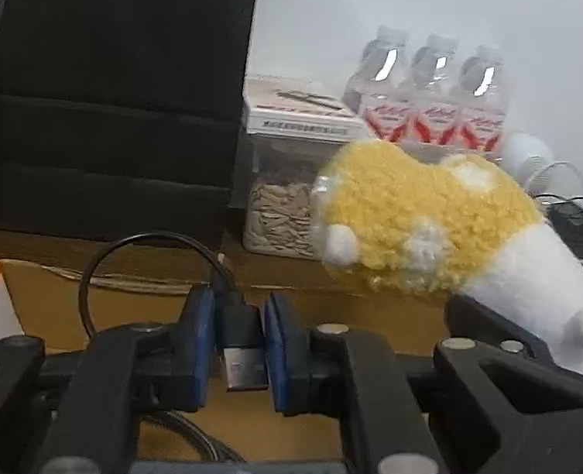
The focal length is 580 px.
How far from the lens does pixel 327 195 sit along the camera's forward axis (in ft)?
0.605

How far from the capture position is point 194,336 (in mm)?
110

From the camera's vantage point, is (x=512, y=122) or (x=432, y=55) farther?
(x=512, y=122)

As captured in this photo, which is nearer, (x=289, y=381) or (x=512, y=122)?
(x=289, y=381)

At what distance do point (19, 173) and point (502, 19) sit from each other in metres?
0.558

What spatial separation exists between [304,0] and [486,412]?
56.7 cm

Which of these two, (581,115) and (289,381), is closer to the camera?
(289,381)

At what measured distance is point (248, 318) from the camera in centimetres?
13.6

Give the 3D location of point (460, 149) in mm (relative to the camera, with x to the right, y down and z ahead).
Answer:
(191, -95, 628)

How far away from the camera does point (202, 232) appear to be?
0.530m

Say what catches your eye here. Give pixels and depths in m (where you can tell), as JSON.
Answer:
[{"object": "black USB cable", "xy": [242, 330]}, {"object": "plush toy", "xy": [447, 240], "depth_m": 0.188}, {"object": "black paper bag", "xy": [121, 54], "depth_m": 0.458}]

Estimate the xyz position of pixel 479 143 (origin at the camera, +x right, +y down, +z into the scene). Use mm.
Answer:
(216, -102, 631)

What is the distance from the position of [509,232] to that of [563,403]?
0.391 feet

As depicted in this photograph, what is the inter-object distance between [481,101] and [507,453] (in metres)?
0.622

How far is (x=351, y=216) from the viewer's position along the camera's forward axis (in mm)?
180

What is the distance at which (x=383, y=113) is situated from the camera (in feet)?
1.956

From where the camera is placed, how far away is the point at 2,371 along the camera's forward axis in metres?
0.082

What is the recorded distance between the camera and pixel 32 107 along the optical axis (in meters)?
0.459
